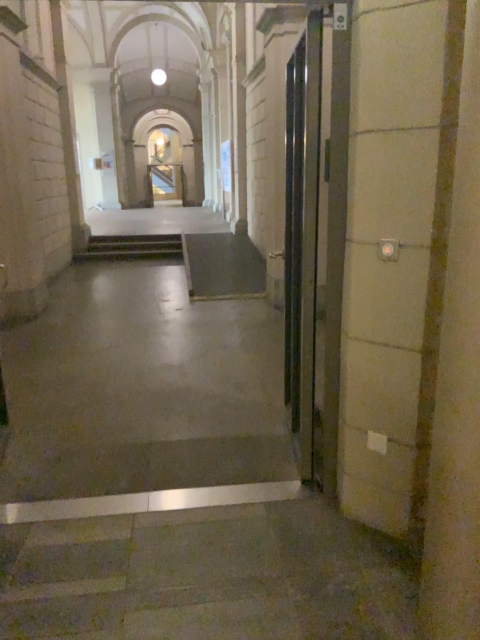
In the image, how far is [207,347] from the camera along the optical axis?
4.78m

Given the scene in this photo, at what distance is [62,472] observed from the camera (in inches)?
109

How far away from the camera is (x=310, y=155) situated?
2.27 m

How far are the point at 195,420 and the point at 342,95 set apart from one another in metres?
2.14

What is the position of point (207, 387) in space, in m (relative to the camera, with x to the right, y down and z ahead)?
(-0.23, 0.55, 3.92)

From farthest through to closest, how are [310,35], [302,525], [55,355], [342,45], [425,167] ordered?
[55,355], [302,525], [310,35], [342,45], [425,167]

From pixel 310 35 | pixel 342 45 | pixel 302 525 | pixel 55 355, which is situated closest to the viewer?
pixel 342 45

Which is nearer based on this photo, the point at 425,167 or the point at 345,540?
the point at 425,167

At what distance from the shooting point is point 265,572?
206 cm

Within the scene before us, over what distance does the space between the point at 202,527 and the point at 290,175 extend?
1859 mm

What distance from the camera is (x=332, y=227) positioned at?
2.19 meters

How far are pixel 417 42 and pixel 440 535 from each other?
1.59 metres

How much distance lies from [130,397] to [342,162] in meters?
2.34

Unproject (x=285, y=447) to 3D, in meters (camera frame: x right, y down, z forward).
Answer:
(0.26, 0.76, 3.01)

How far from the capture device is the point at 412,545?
84.4 inches

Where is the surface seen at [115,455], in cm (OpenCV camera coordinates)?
(-68, 78, 294)

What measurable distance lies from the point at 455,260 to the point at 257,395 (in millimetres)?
2289

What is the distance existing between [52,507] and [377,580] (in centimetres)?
147

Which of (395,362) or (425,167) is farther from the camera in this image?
(395,362)

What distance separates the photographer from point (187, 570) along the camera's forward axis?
2084mm

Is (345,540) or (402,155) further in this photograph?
(345,540)

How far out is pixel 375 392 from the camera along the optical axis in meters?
2.18

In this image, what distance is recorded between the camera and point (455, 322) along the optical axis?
1.49m
